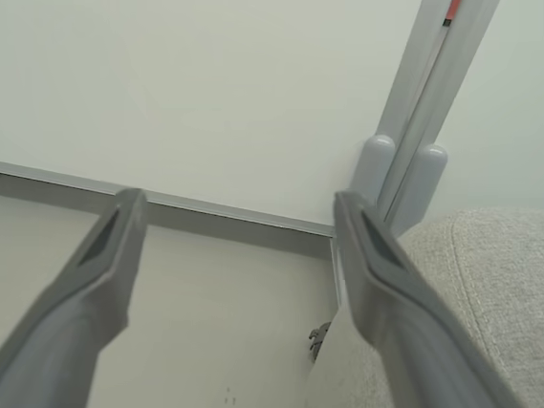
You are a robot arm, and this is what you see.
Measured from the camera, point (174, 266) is 67.1 cm away.
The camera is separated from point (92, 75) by 57.2 cm.
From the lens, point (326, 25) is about 53.2 cm away.
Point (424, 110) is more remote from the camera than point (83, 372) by 51.4 cm.
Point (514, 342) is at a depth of 23.2 cm.
